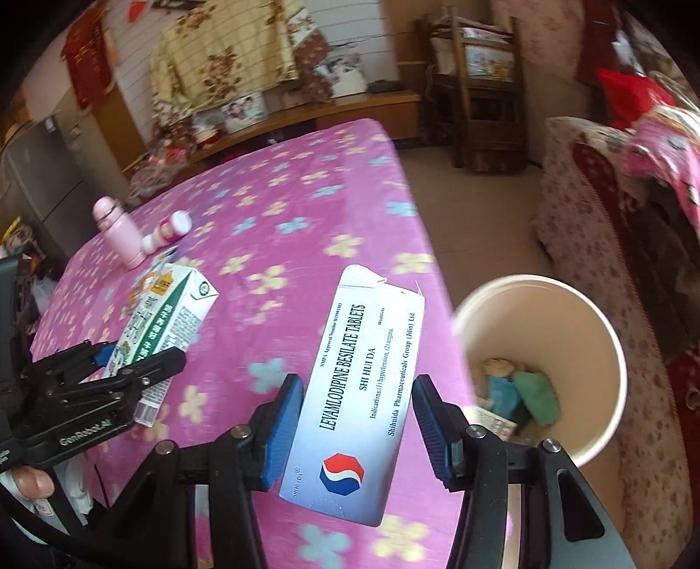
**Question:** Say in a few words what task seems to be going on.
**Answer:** Clearing boxes off a table

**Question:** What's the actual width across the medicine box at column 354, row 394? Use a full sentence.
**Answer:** From the image, the width of the medicine box at column 354, row 394 is estimated at 4.3 cm.

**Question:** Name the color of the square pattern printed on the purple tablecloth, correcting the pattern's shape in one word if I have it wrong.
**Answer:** Flowers

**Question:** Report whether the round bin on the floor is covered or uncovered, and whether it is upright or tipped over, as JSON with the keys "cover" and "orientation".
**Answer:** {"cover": "uncovered", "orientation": "upright"}

